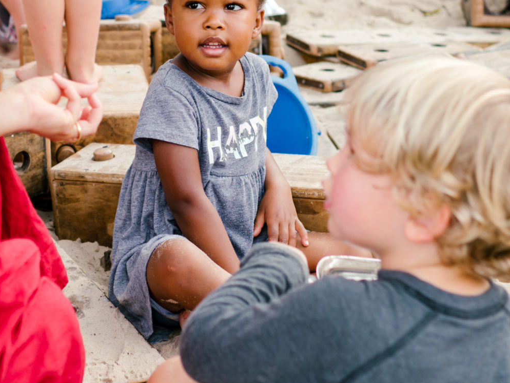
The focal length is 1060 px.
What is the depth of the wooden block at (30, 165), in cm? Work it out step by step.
Endpoints: (22, 131), (45, 195)
Actual size ≈ 18.4 cm
Apparent size = sqrt((45 - 22)^2 + (195 - 131)^2) = 68 px
Distance from the camera = focal length * actual size / apparent size = 1060 * 18.4 / 68 = 286.8 cm
